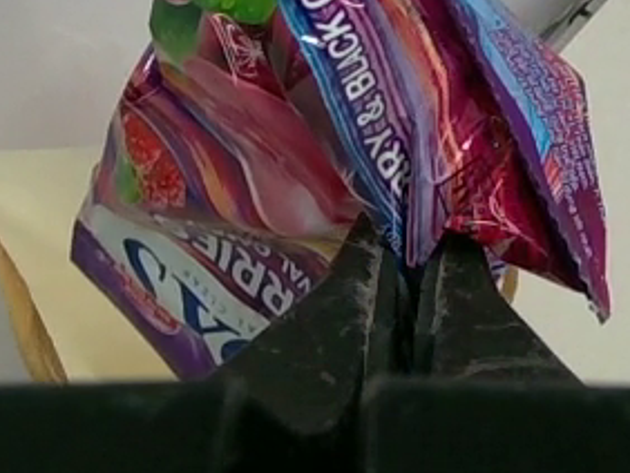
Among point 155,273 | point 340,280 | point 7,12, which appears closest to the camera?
point 340,280

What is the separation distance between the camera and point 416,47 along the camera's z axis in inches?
4.92

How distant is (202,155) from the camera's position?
162 mm

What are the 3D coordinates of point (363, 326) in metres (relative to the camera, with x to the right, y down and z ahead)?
(0.005, 0.010, 0.097)

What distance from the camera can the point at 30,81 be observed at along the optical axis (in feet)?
1.204

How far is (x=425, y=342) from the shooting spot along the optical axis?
9.2 cm

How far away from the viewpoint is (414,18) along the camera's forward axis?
126mm

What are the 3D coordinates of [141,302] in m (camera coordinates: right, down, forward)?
(-0.034, 0.013, 0.188)

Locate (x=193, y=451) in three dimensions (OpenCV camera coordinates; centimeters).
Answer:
(-0.5, 0.9, 3.9)

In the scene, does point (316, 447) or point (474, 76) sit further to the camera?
point (474, 76)

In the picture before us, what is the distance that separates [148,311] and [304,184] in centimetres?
5.9

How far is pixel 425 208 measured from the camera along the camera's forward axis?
4.80 inches

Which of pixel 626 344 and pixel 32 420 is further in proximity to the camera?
pixel 626 344

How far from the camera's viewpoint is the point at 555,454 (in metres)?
0.032

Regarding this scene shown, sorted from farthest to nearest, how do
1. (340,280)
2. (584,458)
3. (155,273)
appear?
(155,273)
(340,280)
(584,458)

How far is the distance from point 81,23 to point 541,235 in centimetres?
28.8

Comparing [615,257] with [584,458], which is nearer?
[584,458]

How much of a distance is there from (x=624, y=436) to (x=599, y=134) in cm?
63.2

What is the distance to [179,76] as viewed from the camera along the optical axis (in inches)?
6.26

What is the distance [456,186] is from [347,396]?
53 mm

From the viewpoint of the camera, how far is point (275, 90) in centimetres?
14.1

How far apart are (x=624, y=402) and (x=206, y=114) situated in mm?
130

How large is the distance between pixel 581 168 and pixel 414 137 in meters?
0.027
